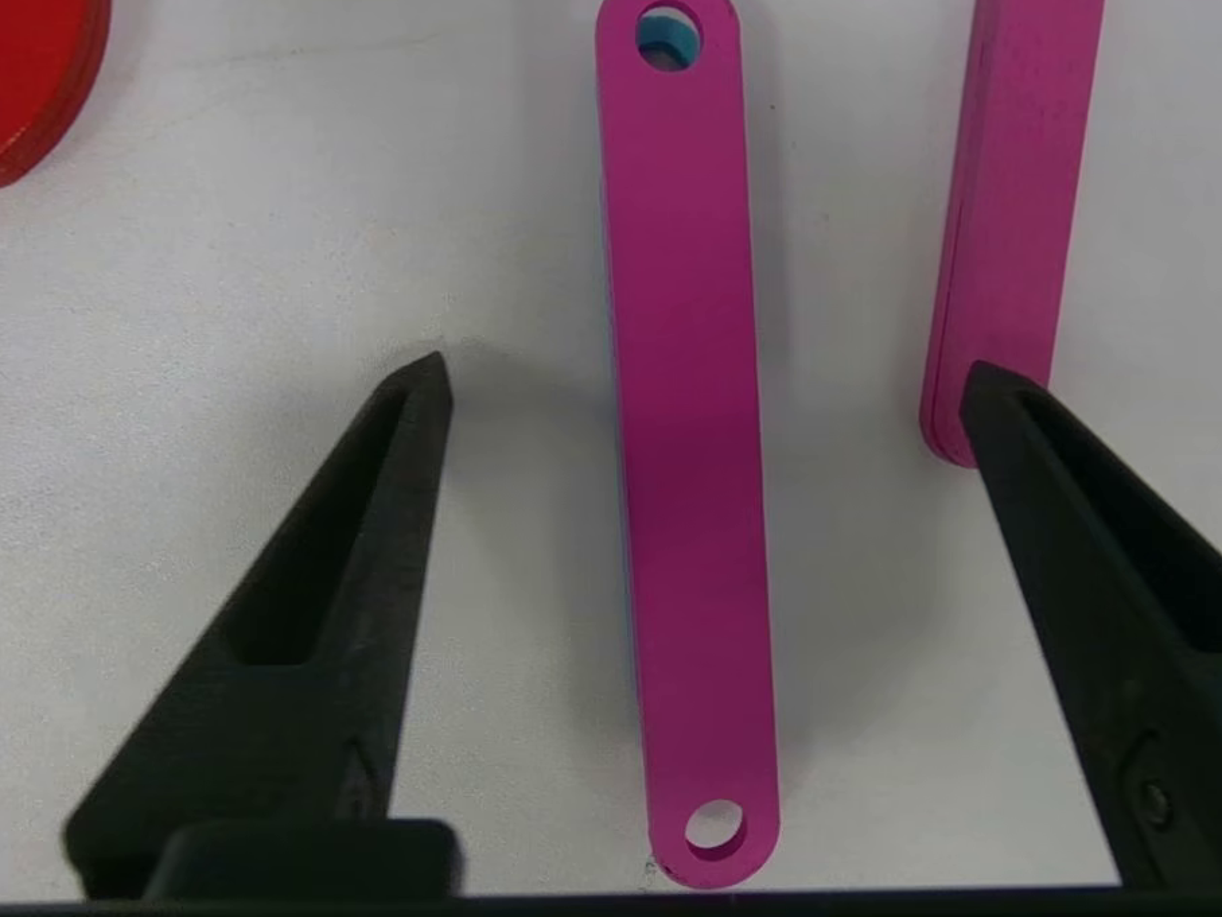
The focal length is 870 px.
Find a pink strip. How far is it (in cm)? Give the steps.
Pixel: (677, 228)
Edge pixels: (621, 430), (758, 423)
Span in the image = √((758 − 621)² + (430 − 423)²) = 137 px
Real span ≈ 2.0 cm
Distance = focal length × real span ÷ span in the image = 870 × 2.0 ÷ 137 = 12.7 cm
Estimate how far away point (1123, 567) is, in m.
0.085
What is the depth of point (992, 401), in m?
0.114
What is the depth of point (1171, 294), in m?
0.150
